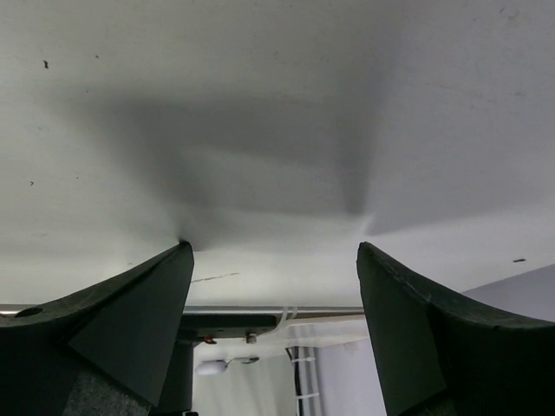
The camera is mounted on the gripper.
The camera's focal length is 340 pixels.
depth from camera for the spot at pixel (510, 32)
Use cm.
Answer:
6.6cm
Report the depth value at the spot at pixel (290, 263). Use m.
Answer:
0.186m
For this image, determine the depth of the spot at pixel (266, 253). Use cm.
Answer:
16.7cm
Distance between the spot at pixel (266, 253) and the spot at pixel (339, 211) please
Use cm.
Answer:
5.0cm
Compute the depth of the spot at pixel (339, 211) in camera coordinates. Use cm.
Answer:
13.2cm
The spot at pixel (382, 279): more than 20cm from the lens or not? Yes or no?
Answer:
no
